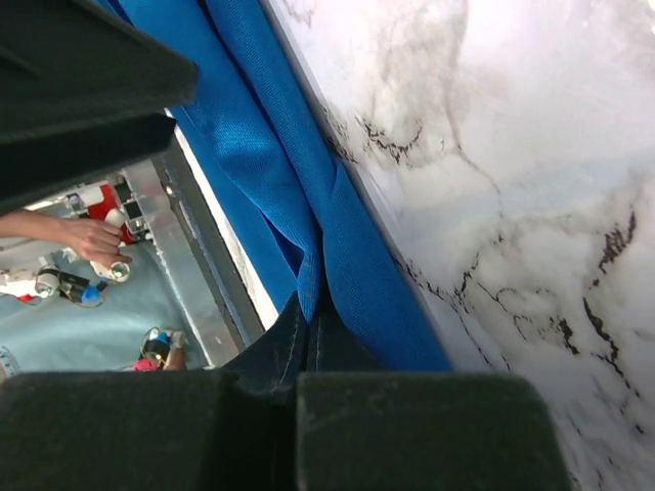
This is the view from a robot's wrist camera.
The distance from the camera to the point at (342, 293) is 10.9 cm.
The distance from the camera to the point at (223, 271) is 33.0 cm.
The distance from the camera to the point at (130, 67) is 9.6 cm.
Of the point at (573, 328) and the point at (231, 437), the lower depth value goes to the point at (231, 437).
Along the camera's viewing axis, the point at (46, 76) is 8.7 cm out.
